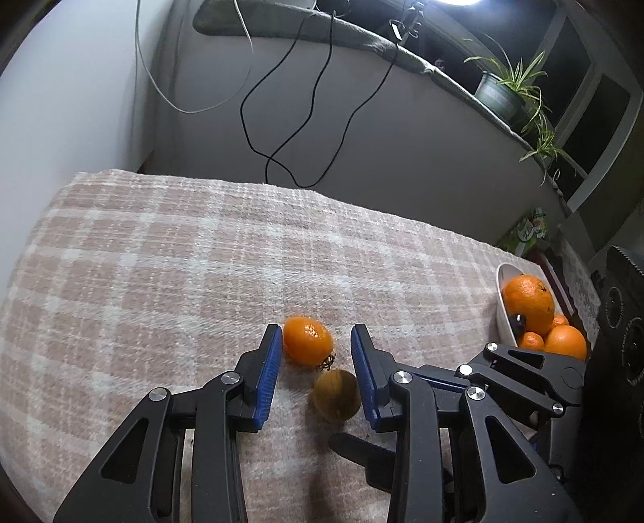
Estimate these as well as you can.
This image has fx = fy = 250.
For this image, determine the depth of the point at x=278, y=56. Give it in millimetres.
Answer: approximately 289 mm
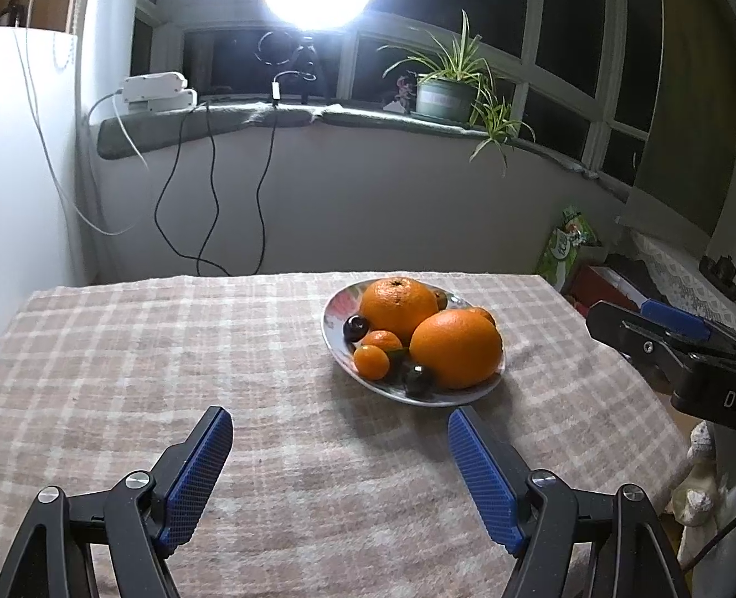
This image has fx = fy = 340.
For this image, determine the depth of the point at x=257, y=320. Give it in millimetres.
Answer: approximately 340 mm
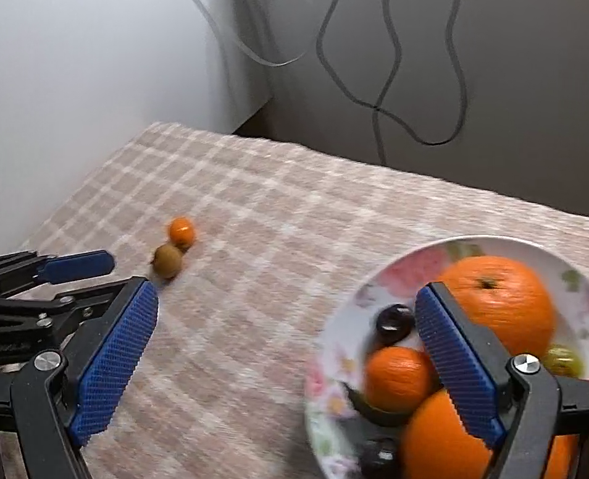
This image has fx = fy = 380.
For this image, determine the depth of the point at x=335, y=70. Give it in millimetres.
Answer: approximately 585 mm
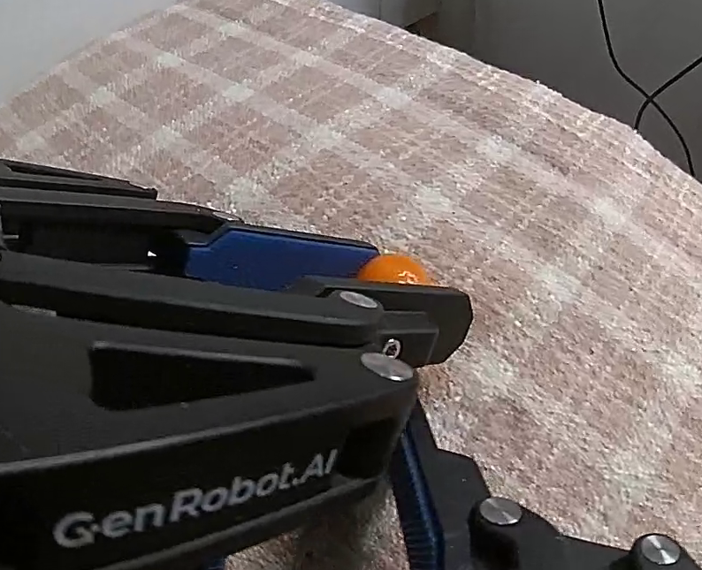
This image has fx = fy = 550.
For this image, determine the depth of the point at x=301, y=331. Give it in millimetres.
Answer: approximately 77 mm
